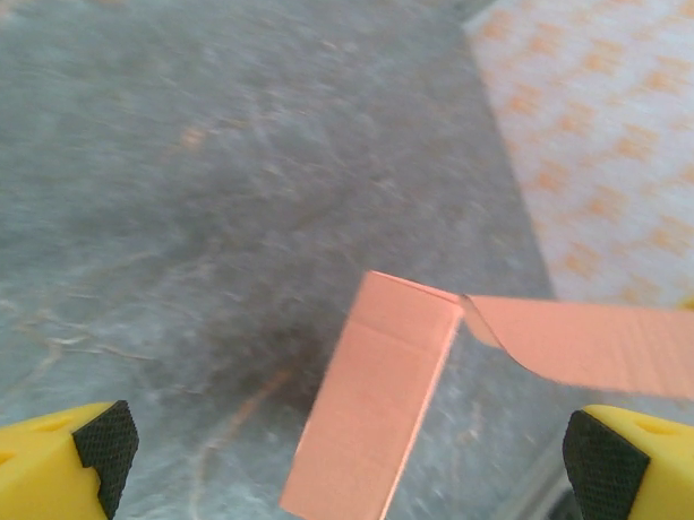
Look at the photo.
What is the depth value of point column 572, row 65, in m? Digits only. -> 0.688
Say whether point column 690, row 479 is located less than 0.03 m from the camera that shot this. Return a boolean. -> False
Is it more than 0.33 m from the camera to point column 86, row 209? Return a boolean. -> False
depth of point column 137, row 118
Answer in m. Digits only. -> 0.271
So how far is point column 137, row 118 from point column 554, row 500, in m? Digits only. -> 0.519
